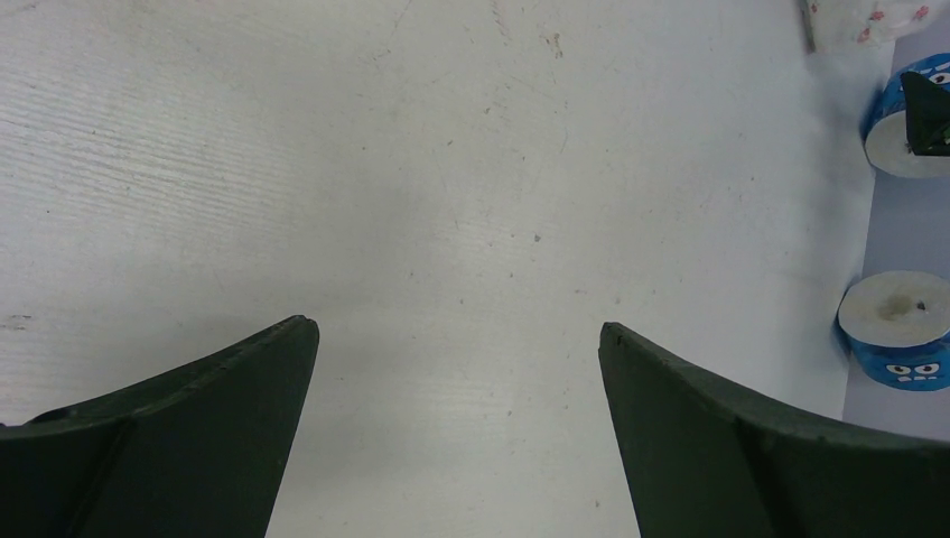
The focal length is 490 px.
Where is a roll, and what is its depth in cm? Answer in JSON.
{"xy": [895, 305], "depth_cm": 55.7}
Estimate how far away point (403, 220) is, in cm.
26.4
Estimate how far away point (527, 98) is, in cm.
30.6
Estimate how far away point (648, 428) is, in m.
0.108
